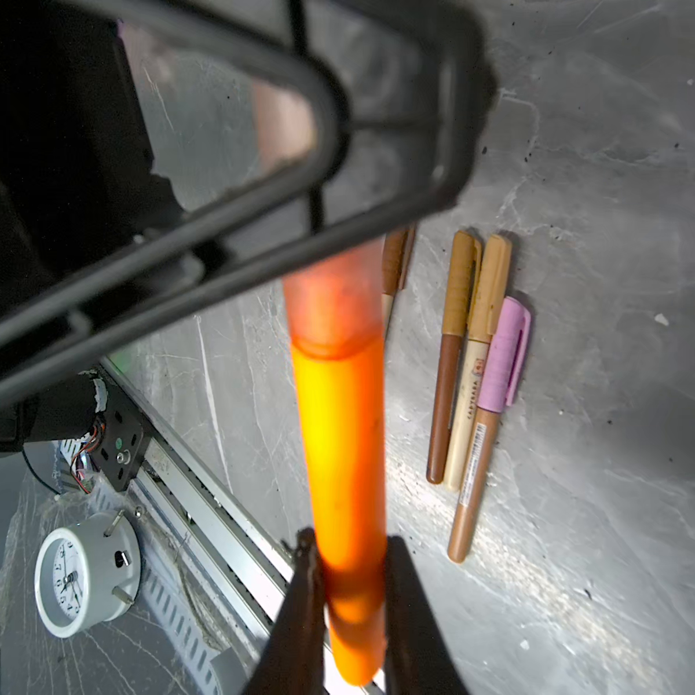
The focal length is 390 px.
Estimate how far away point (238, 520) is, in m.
0.305
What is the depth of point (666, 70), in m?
0.193
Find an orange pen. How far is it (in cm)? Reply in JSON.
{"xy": [354, 589], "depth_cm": 7.9}
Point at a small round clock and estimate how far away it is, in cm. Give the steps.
Location: (88, 560)
Edge pixels: (35, 593), (139, 553)
Apparent size = sqrt((139 - 35)**2 + (593 - 553)**2) = 111 px
True size ~ 9.8 cm
Distance = focal length * true size / apparent size = 390 * 9.8 / 111 = 34.4 cm
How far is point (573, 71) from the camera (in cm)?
21.6
